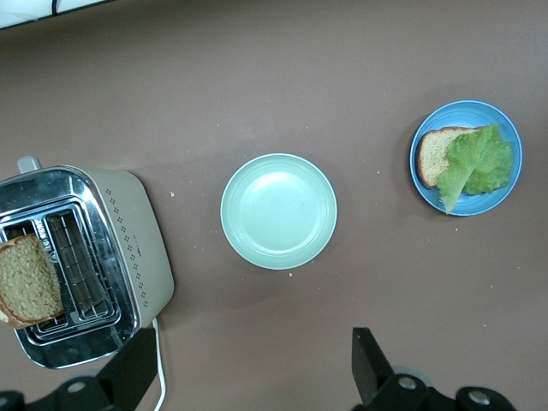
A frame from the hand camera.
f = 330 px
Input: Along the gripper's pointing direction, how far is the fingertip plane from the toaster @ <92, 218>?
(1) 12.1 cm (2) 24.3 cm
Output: (2) 24.3 cm
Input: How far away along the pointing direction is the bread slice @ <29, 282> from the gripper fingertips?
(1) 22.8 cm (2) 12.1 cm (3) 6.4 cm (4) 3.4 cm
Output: (1) 22.8 cm
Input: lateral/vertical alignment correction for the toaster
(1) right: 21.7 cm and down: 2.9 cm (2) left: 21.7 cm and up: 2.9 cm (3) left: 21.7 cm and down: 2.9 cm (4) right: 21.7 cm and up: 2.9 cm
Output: (2) left: 21.7 cm and up: 2.9 cm
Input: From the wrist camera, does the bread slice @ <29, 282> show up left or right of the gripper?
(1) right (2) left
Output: (2) left
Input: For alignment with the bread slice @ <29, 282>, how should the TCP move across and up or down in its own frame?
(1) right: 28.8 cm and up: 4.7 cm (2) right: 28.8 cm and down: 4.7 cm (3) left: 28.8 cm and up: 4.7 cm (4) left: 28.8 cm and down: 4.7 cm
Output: (4) left: 28.8 cm and down: 4.7 cm
